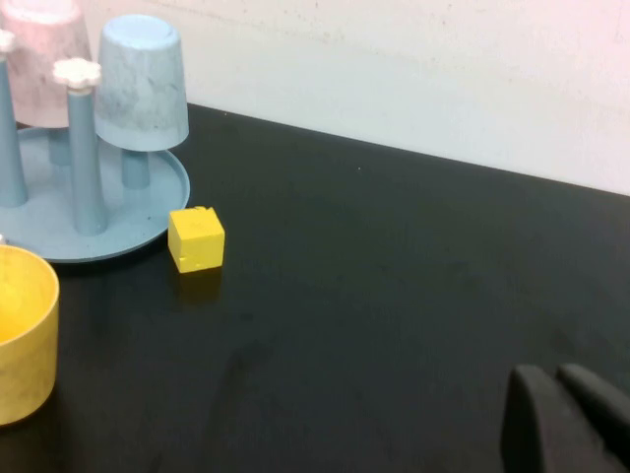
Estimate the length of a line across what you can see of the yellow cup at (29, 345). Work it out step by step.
True size ≈ 9.6 cm
Opposite edges: (29, 252), (29, 414)
Apparent size = 414 − 252 = 162 px
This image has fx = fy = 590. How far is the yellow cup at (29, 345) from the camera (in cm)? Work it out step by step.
Distance from the camera = focal length × true size ÷ apparent size = 590 × 9.6 ÷ 162 = 35.0 cm
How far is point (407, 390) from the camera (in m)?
0.420
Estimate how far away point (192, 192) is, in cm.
53.6
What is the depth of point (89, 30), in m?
0.626
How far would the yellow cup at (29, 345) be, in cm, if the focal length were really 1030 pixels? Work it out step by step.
Distance from the camera = focal length × true size ÷ apparent size = 1030 × 9.6 ÷ 162 = 61.0 cm
